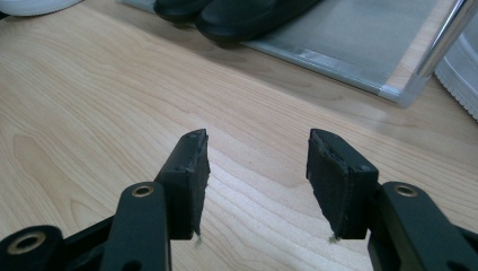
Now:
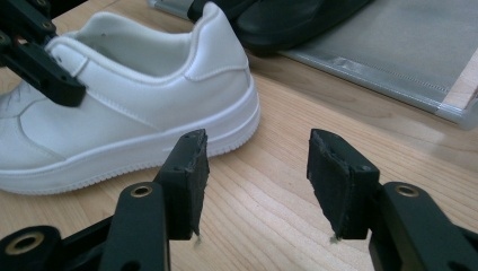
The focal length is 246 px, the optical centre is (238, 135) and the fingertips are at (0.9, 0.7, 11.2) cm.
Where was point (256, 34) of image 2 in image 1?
[220, 26]
